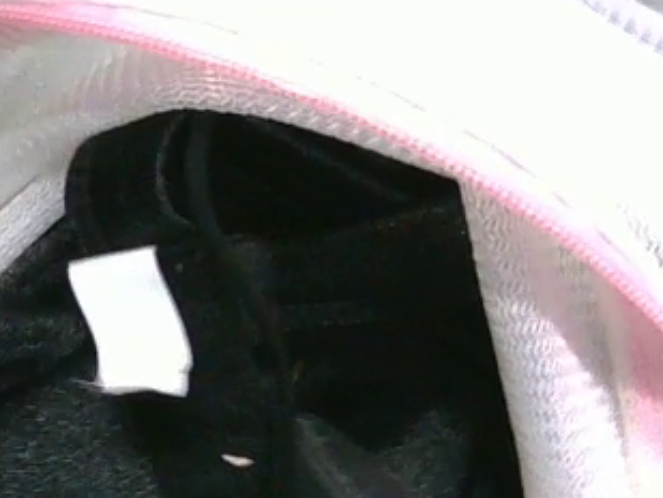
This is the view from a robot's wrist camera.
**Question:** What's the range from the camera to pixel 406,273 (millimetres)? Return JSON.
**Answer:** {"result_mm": 139}

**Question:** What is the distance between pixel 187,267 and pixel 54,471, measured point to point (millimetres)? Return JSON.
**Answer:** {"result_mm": 36}

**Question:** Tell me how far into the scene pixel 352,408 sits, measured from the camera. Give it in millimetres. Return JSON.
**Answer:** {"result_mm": 143}

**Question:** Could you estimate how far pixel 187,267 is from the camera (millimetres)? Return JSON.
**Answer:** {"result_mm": 132}

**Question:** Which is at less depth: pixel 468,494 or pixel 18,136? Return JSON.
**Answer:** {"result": "pixel 18,136"}

